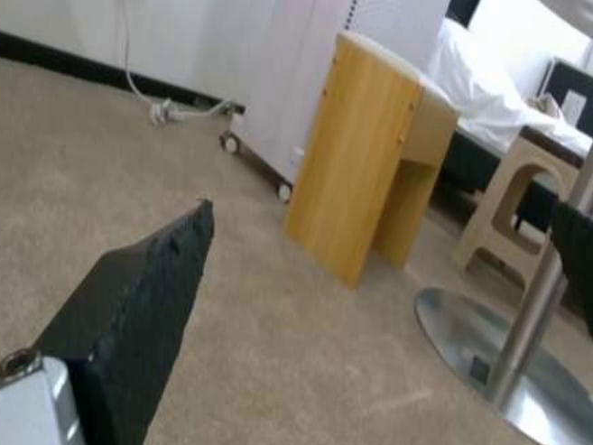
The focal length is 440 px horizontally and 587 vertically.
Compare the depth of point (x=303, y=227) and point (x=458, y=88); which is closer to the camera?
Point (x=303, y=227) is in front.

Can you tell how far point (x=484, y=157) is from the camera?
Maybe 215.7cm.

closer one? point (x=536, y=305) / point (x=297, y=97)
That's point (x=536, y=305).

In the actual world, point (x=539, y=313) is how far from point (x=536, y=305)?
Estimated: 1.7cm.

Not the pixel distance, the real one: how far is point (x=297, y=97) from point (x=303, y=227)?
Close to 33.7cm.

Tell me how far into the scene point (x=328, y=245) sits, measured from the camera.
Depth: 106.3cm.

